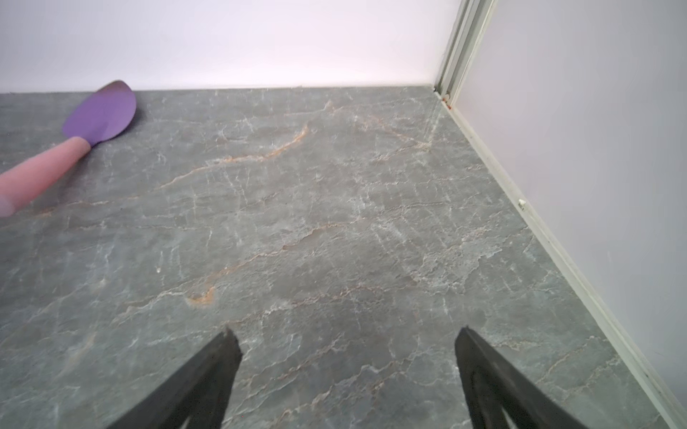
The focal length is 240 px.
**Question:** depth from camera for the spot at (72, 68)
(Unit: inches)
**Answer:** It's about 13.1 in away.

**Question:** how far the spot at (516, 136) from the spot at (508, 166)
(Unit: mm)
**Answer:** Just about 42 mm.

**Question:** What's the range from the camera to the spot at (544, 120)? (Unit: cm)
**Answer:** About 28.3 cm.

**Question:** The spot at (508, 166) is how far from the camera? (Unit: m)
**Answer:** Looks like 0.309 m.

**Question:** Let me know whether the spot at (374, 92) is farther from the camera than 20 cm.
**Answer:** yes

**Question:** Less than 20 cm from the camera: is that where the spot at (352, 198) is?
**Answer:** no

